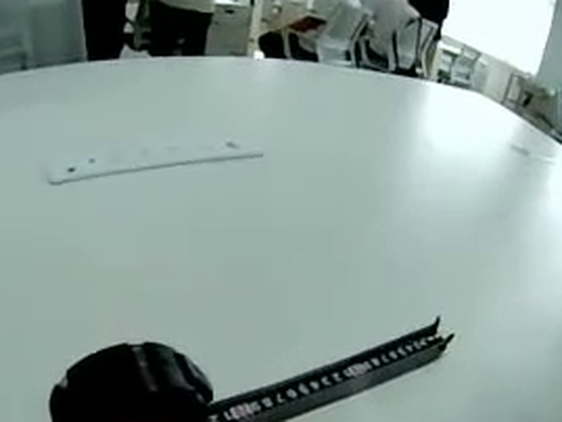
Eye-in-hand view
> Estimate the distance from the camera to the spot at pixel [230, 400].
265 millimeters.
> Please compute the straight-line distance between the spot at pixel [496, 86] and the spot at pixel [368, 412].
5369 millimeters.
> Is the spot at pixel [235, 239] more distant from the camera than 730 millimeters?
Nope.
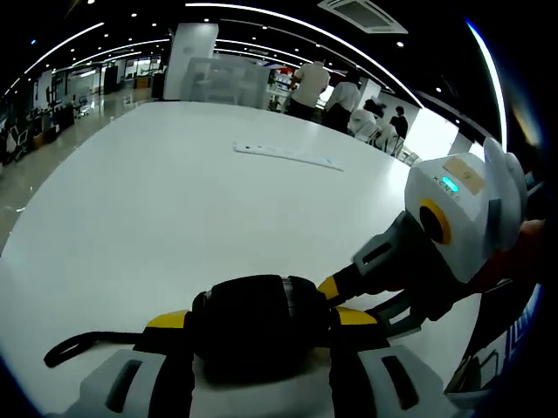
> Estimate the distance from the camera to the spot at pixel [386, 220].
360 millimeters.
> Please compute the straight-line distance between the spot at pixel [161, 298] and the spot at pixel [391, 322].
258 millimeters.
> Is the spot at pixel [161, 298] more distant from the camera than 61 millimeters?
Yep.
